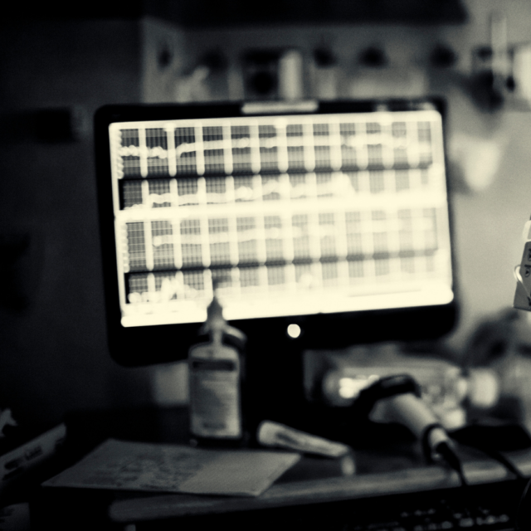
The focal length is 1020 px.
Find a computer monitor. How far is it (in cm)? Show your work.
Location: (273, 225)
Endpoints: (102, 225), (449, 222)
Size in the image = sqrt((449 - 102)^2 + (225 - 222)^2) = 347 px
Physical size: about 43.6 cm
Depth = focal length * physical size / size in the image = 1020 * 43.6 / 347 = 128.2 cm
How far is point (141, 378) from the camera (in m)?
1.632
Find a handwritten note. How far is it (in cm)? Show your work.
Location: (177, 470)
Endpoints: (45, 483), (289, 467)
Size in the image = sqrt((289 - 45)^2 + (483 - 467)^2) = 245 px
Physical size: about 26.8 cm
Depth = focal length * physical size / size in the image = 1020 * 26.8 / 245 = 111.6 cm
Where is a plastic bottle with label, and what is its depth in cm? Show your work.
Location: (217, 383)
Endpoints: (215, 445), (217, 299)
Size in the image = sqrt((217 - 215)^2 + (445 - 299)^2) = 146 px
Physical size: about 16.8 cm
Depth = focal length * physical size / size in the image = 1020 * 16.8 / 146 = 117.4 cm
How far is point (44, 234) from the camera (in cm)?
157.5
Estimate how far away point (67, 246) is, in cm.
158.3
